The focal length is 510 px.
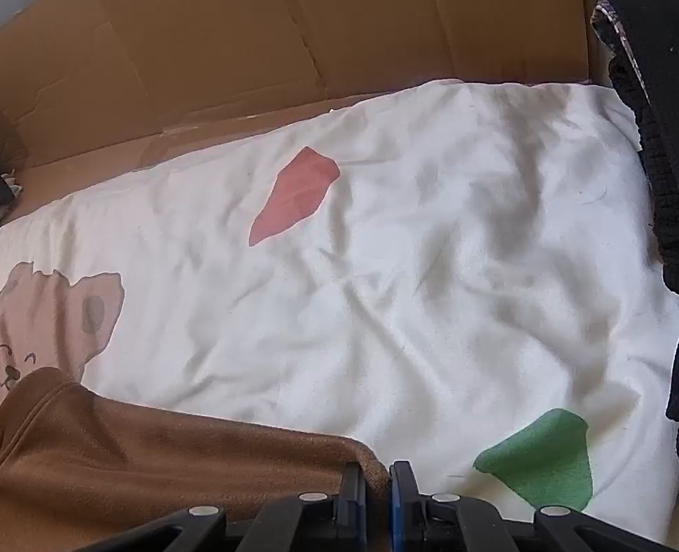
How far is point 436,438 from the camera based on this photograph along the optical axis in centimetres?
19.5

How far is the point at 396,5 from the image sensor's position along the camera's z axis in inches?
13.90

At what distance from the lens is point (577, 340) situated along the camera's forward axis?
7.83 inches

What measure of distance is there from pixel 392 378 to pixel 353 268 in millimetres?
72

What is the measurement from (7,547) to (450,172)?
0.306 meters

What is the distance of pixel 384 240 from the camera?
274 mm

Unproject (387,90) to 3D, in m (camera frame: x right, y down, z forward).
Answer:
(0.038, -0.160, 0.420)

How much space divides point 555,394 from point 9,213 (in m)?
0.699

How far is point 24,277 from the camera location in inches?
16.01

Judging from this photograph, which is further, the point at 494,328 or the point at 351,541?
the point at 494,328

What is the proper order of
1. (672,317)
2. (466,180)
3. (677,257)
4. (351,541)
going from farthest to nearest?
(466,180) → (672,317) → (677,257) → (351,541)

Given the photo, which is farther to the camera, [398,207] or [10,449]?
[398,207]

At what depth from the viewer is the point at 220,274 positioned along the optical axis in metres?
0.308

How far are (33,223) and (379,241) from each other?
401 mm

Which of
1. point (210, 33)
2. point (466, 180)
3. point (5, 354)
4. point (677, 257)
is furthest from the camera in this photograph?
point (210, 33)

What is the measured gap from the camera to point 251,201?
0.346 meters

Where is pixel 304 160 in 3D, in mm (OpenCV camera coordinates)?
(-25, -80, 348)

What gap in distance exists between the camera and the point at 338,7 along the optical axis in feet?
1.218

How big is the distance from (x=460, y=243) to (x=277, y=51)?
0.916ft

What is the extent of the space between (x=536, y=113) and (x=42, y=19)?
53.2 cm

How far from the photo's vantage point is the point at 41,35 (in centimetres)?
48.1

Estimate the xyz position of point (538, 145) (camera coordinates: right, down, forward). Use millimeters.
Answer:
(117, -82, 285)

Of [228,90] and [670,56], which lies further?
[228,90]
